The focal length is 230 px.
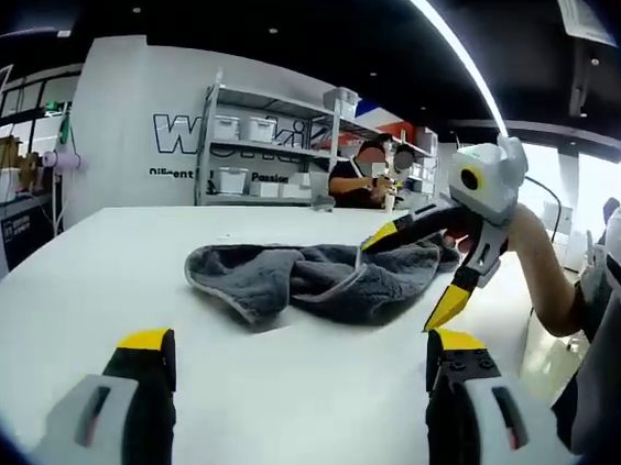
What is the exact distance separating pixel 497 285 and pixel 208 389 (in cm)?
49.6

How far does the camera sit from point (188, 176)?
7.844 ft

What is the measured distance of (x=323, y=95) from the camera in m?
3.00

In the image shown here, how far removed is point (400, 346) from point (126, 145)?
2.85m

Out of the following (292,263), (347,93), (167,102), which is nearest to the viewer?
(292,263)

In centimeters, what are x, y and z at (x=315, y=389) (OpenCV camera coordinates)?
(0.4, 11.9, 14.6)

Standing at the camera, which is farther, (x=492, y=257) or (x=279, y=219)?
(x=279, y=219)

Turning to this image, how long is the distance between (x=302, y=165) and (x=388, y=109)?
8.167ft

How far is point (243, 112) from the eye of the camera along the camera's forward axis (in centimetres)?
251.5

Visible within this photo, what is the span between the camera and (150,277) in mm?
281

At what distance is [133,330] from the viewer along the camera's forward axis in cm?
16.5

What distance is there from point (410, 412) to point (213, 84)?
315.9 centimetres

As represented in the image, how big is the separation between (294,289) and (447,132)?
633.7 centimetres

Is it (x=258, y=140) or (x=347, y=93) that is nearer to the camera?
(x=258, y=140)

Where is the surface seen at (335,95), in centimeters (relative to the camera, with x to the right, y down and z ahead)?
(34.1, -188.7, 277.0)

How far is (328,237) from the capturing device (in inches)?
25.30

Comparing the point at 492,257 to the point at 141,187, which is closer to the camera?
the point at 492,257

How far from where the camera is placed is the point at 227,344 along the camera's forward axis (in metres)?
0.18

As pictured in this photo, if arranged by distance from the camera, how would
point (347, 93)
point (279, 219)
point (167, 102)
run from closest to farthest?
point (279, 219) → point (167, 102) → point (347, 93)

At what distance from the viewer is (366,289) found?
235 millimetres

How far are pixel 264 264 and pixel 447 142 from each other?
6695mm

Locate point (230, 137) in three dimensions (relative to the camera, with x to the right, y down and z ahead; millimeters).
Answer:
(-797, -938, 2075)

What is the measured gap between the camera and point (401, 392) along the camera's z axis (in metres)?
0.14
